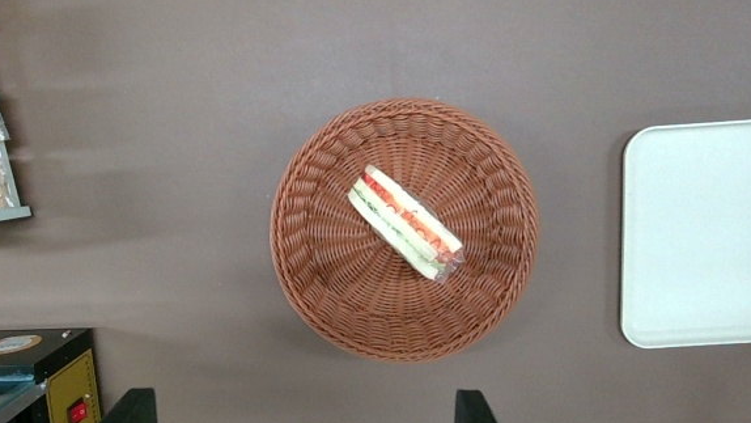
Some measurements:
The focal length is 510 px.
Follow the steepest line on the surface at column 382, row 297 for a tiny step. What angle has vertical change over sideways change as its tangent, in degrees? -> 1°
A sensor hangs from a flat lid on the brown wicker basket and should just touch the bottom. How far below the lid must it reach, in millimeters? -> 45 mm
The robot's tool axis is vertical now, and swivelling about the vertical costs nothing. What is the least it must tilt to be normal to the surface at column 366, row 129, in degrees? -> 62°
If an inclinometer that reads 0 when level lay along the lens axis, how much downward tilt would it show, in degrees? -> 83°
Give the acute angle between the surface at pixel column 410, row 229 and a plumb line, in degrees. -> 49°
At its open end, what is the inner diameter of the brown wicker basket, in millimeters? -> 273 mm
